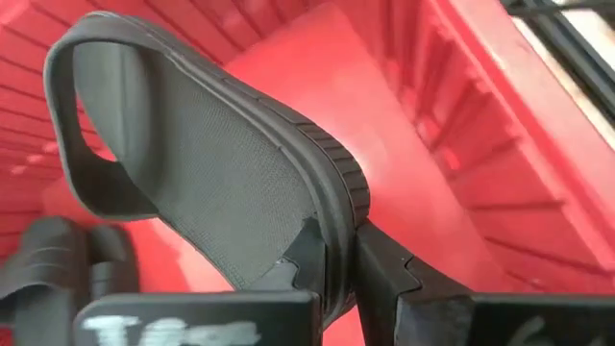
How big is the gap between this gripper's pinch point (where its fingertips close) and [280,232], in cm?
3.0

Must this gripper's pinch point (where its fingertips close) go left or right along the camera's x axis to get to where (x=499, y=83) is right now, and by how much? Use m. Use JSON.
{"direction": "right", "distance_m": 0.074}

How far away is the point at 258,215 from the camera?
13.5cm

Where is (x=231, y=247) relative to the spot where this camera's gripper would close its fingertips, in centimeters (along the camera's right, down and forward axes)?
(-4.8, 1.6, 4.0)

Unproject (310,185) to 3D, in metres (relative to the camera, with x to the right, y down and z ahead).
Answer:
(0.000, 0.003, 0.089)

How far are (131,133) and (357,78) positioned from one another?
257 mm

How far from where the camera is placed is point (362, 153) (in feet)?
1.169

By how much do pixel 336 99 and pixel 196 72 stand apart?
270 millimetres

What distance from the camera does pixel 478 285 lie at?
304 mm

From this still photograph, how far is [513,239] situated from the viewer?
0.214 meters

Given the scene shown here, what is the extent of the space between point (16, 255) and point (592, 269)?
20.85 inches

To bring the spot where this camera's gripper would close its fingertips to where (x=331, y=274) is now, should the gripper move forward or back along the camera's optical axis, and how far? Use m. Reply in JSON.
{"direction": "back", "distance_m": 0.025}

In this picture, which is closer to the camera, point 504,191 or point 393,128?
point 504,191

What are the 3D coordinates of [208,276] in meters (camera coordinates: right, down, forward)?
(-0.127, 0.127, 0.392)

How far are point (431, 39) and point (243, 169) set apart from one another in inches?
5.14

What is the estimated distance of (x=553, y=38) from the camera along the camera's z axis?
31.5 cm

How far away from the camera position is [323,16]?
0.378 meters

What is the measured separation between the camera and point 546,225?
0.153m

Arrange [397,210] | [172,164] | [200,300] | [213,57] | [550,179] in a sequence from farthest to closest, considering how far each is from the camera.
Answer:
[213,57], [397,210], [172,164], [550,179], [200,300]

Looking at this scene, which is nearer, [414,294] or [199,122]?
[414,294]

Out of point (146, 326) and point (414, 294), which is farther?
point (414, 294)

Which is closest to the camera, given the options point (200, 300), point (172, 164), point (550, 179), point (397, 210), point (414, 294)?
point (200, 300)

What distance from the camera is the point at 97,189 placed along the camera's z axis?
17.8cm

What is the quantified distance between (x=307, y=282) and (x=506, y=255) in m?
0.252

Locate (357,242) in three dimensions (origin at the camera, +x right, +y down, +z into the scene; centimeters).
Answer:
(1.3, 1.9, 8.6)

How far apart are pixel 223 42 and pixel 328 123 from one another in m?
0.160

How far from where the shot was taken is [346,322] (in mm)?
334
